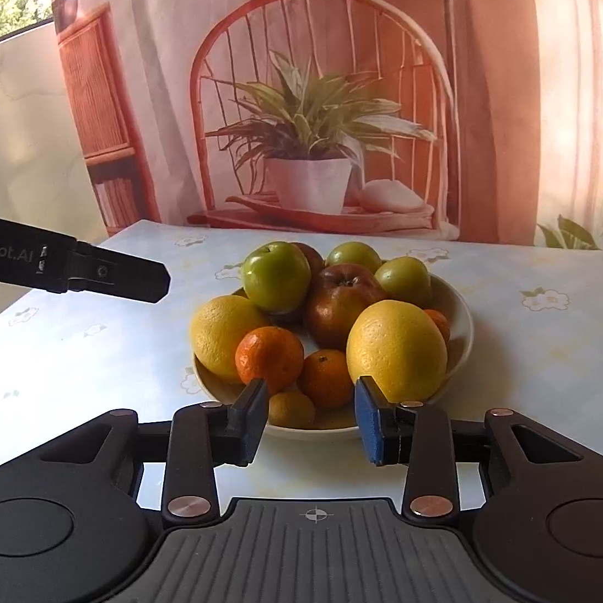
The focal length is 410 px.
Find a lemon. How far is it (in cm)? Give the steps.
Pixel: (396, 345)
Edge pixels: (354, 324), (443, 377)
Apparent size = √((443 - 354)² + (377 - 324)²) = 104 px
Physical size ≈ 5.5 cm
Distance = focal length · physical size / apparent size = 410 · 5.5 / 104 = 21.7 cm
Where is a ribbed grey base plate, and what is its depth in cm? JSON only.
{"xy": [279, 559], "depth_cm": 4.6}
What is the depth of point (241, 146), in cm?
60.5
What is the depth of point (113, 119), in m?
0.657
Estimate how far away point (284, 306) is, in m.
0.262
